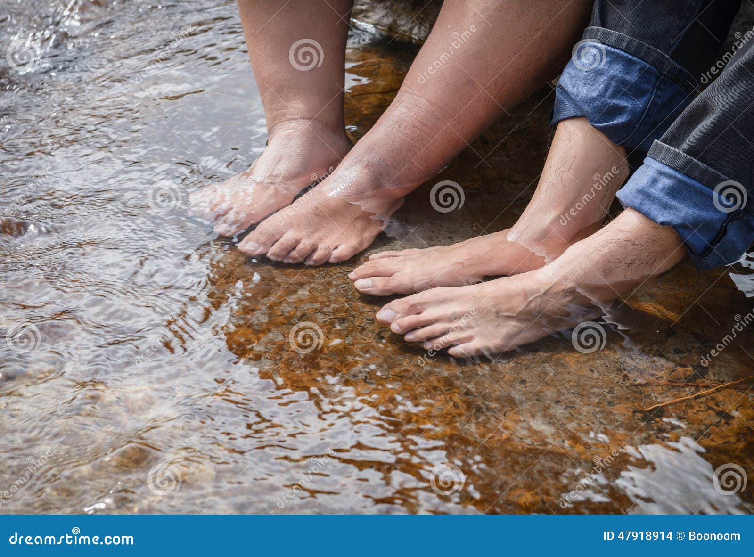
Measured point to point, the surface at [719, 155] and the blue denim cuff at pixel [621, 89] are 15.3 cm apart.
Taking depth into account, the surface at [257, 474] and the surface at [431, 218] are 47.6 cm apart.
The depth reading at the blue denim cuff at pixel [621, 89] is 103.9 cm.
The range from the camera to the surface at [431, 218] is 123.1 cm.
